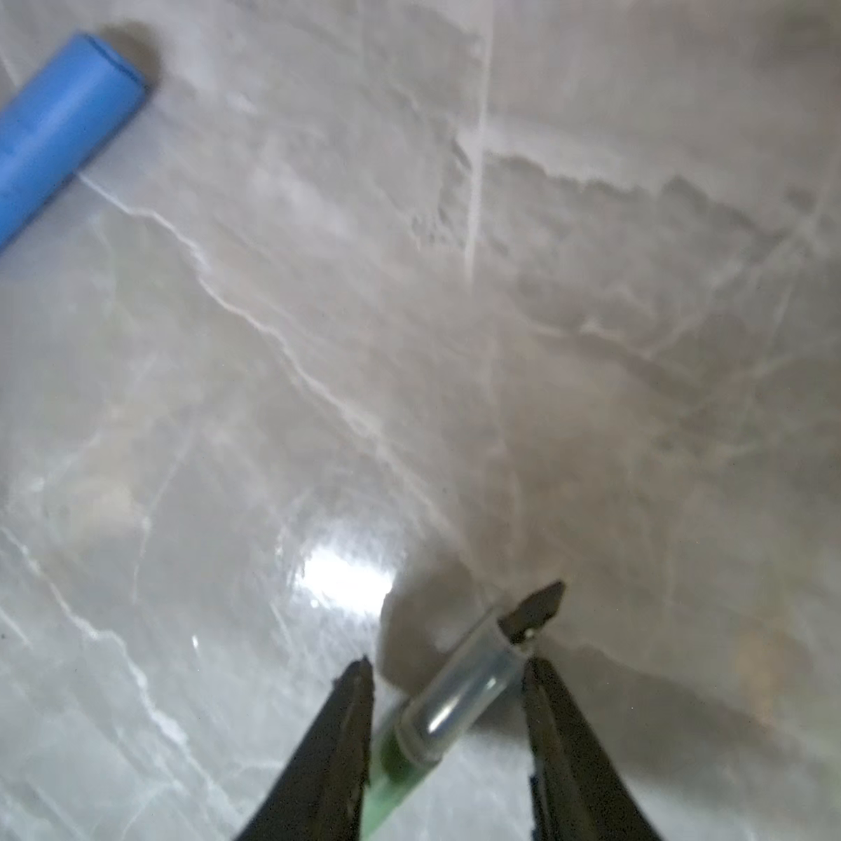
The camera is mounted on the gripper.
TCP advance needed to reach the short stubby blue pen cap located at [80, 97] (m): 0.040
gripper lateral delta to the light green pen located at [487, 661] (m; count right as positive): +0.009
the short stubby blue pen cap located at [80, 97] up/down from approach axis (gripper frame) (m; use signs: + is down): -0.098
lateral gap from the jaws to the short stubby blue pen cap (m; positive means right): -0.065
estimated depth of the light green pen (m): 0.094
